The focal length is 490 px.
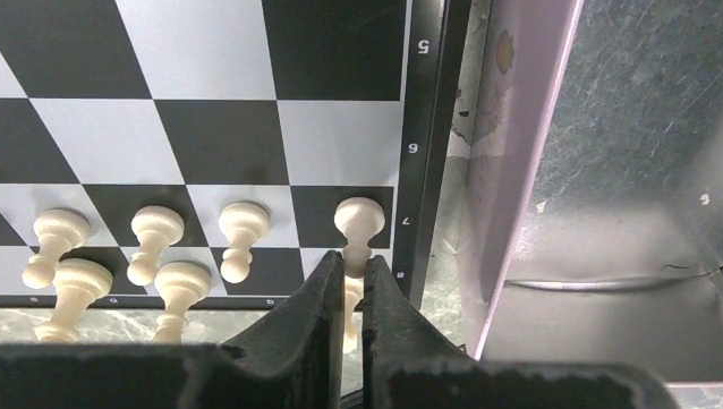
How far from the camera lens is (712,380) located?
0.566 feet

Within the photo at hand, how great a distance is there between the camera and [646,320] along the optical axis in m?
0.193

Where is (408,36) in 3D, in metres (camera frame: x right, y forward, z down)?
(0.011, 0.112, -0.039)

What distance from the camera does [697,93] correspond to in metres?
0.137

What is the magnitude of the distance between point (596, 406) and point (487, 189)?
10.9 centimetres

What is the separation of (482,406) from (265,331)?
0.061m

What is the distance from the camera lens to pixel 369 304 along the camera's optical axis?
10.0 cm

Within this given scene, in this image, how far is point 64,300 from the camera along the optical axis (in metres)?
0.173

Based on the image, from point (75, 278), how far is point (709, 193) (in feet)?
0.737

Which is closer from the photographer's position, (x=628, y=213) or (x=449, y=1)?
(x=449, y=1)

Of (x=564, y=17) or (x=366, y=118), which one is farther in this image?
(x=366, y=118)

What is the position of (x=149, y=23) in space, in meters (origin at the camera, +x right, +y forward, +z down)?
(-0.047, 0.110, -0.041)

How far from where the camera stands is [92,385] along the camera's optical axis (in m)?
0.033

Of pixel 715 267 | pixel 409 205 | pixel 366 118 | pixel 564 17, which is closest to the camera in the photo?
pixel 564 17

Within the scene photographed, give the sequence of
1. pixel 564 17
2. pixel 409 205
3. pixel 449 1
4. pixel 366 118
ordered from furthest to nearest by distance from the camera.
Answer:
1. pixel 409 205
2. pixel 366 118
3. pixel 449 1
4. pixel 564 17

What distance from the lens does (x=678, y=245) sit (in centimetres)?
18.6

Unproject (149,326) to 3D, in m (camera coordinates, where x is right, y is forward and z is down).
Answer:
(-0.108, 0.252, 0.062)

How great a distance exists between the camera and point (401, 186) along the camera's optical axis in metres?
0.149

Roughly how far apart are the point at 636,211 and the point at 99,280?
0.642ft

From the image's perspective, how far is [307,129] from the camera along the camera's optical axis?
133 mm

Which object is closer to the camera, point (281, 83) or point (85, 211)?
point (281, 83)

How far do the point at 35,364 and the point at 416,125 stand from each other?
10.9cm
